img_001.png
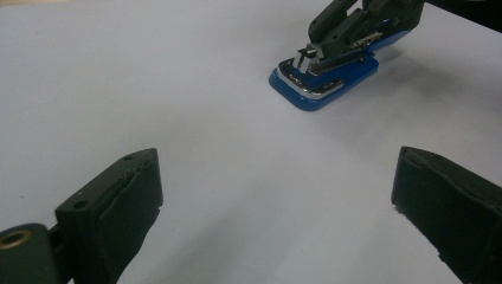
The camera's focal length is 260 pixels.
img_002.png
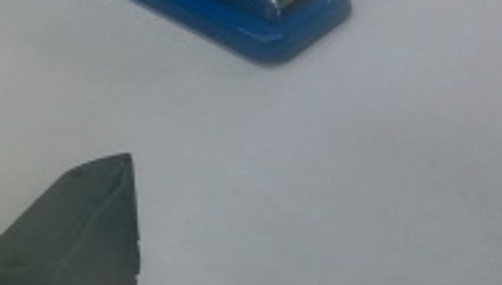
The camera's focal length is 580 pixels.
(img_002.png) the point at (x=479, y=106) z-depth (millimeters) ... 183
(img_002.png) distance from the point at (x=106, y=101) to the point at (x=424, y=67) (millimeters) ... 113
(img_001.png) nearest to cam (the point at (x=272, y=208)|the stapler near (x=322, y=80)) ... point at (x=272, y=208)
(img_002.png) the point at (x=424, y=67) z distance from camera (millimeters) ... 199
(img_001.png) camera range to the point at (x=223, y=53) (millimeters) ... 267
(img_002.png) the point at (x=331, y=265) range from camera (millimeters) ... 151
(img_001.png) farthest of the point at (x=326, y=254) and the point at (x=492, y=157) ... point at (x=492, y=157)
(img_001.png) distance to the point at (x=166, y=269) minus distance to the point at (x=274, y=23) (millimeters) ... -202
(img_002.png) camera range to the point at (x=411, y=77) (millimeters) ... 197
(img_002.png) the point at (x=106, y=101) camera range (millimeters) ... 207
